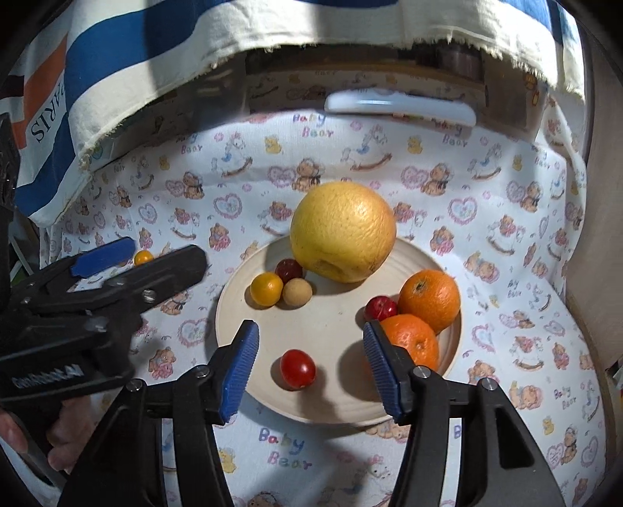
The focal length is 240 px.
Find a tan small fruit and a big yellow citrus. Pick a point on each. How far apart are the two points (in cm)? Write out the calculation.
Tan small fruit: at (297, 291), depth: about 19.3 cm
Big yellow citrus: at (343, 230), depth: about 16.8 cm
Gap in the image plane: about 5.7 cm
Depth gap = 19.3 - 16.8 = 2.5 cm
Total distance = sqrt(gap in the image plane^2 + depth gap^2) = sqrt(5.7^2 + 2.5^2) = 6.2 cm
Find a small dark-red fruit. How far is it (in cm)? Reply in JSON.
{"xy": [380, 307], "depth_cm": 17.2}
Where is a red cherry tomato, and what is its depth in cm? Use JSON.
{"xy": [298, 369], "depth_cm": 14.3}
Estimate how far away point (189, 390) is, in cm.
6.2
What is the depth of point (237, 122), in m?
0.20
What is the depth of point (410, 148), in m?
0.19
